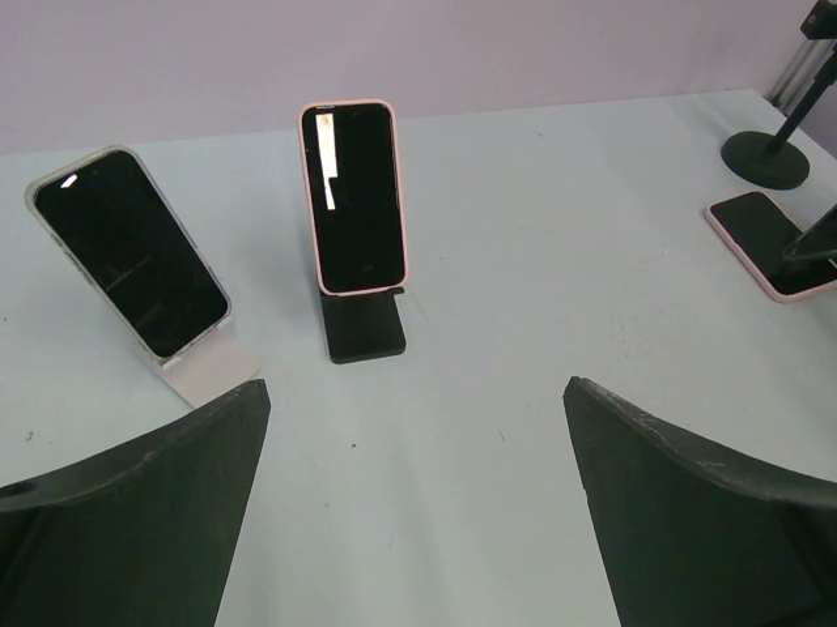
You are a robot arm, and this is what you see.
[request] quick one: x, y, z of the phone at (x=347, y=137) from the camera in m? axes x right, y down, z forward.
[reply] (-0.058, -0.138, 0.391)
